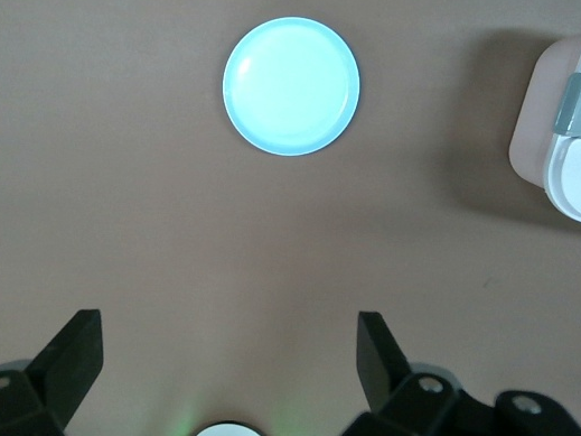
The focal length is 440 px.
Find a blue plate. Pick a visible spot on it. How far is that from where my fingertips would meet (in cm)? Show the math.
Where the fingertips would meet: pixel (229, 336), depth ≈ 16.4 cm
Blue plate: pixel (291, 76), depth ≈ 60.1 cm
Ahead = object depth − fingertip depth = 60.1 − 16.4 = 43.7 cm
Right of the fingertips ≈ 5.9 cm
Down from the fingertips ≈ -19.4 cm
Straight-line distance = √(ahead² + right² + down²) = √(43.7² + 5.9² + (-19.4)²) = 48.2 cm
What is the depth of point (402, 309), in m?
0.661
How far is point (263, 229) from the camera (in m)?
0.649
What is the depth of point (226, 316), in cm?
67.9
